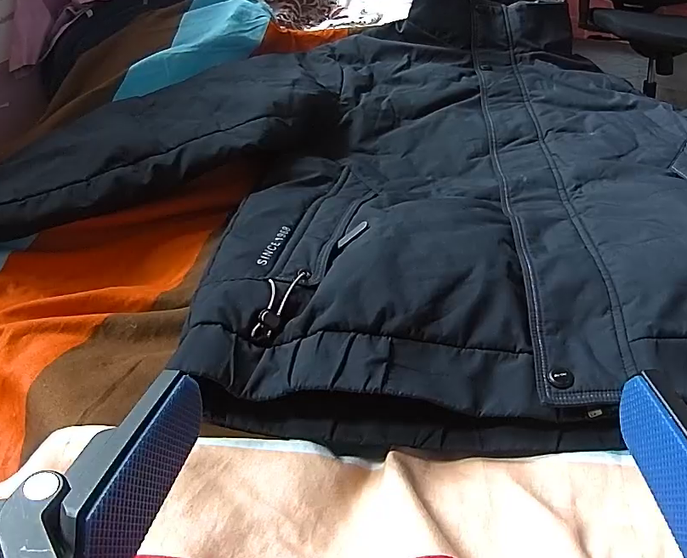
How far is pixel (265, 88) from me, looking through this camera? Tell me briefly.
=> About 53.4 cm.
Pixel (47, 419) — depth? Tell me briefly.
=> Around 24.9 cm.
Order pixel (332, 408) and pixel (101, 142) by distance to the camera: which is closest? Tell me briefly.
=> Pixel (332, 408) is closer to the camera.
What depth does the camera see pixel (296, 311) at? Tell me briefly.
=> Estimated at 29.6 cm.
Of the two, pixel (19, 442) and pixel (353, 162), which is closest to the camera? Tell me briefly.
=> pixel (19, 442)
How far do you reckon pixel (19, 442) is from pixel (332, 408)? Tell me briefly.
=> It's about 18.4 cm.
